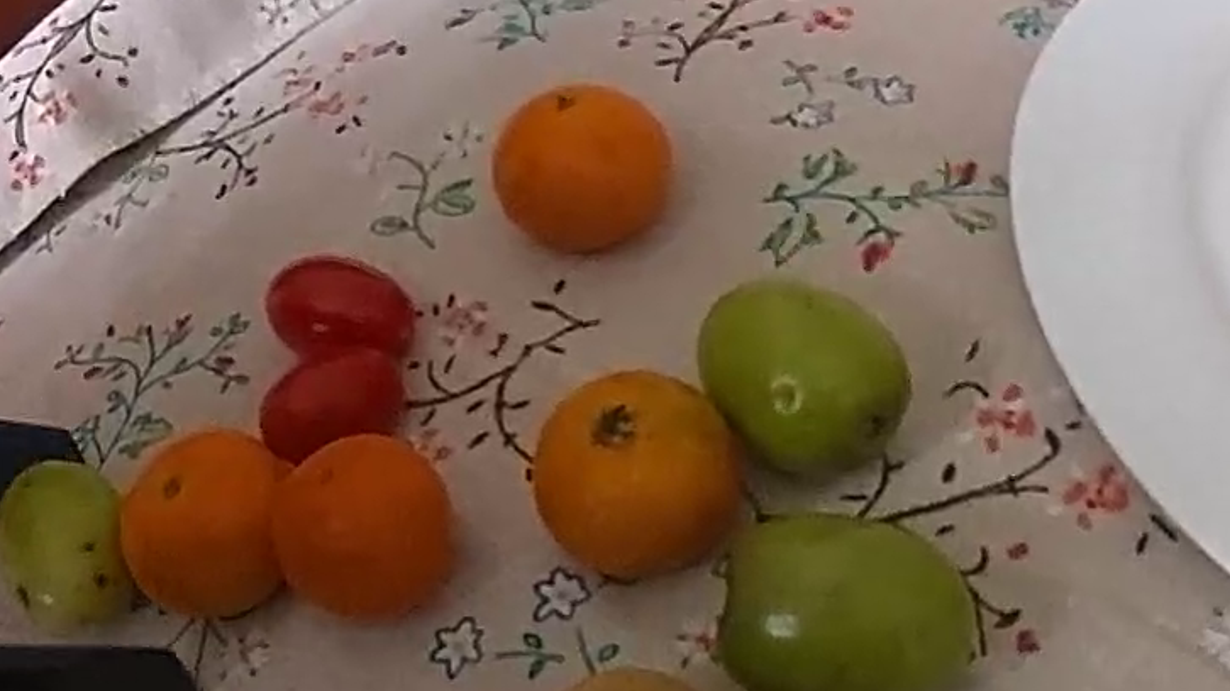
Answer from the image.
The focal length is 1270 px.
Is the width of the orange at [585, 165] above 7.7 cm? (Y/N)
N
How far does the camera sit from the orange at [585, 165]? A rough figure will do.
It's about 9 in away.
